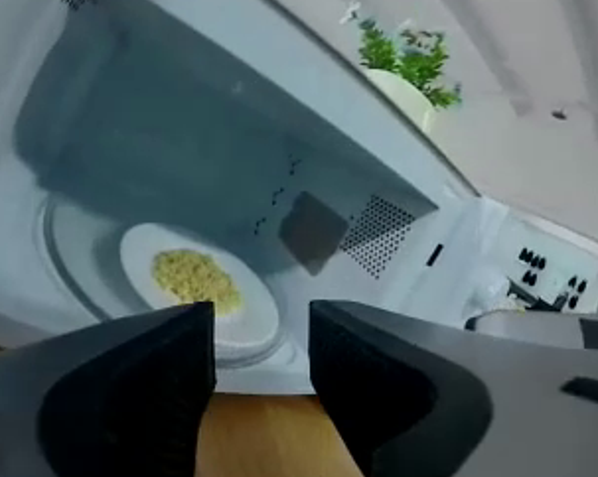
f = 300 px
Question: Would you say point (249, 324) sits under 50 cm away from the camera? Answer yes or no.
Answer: yes

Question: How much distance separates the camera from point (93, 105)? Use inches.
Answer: 10.4 in

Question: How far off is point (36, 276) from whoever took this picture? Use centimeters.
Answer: 15.0 cm

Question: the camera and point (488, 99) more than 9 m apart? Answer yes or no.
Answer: no

